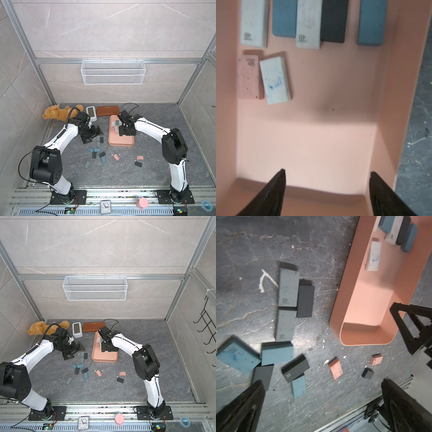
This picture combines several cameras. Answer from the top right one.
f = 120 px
pointing line of jaws within 10 millimeters of the storage box at (312, 142)
True or false? false
gripper pushed 130 millimeters where it points... still short of the storage box at (312, 142)? True or false? false
